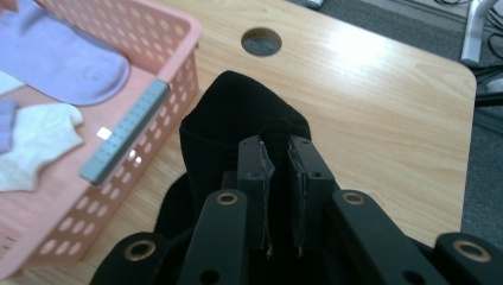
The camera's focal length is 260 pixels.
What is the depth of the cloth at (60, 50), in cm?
28.8
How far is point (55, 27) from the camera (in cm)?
28.6
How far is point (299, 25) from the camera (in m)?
0.326
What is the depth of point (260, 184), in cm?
7.7
